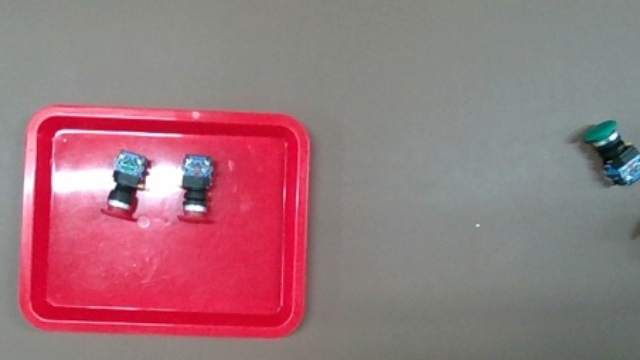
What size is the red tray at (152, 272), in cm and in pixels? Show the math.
Real size ≈ 33.3 cm
Edges: (23, 217), (306, 227)
Size in the image = √((306 - 23)² + (227 - 217)²) = 283 px
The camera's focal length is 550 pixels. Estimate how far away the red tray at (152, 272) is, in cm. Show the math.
Depth = focal length × real size / size in the image = 550 × 33.3 / 283 = 64.7 cm
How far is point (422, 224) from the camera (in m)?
0.685
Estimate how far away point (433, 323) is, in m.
0.684
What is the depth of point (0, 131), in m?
0.668
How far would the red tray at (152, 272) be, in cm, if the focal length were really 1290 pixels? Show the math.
Depth = focal length × real size / size in the image = 1290 × 33.3 / 283 = 151.8 cm
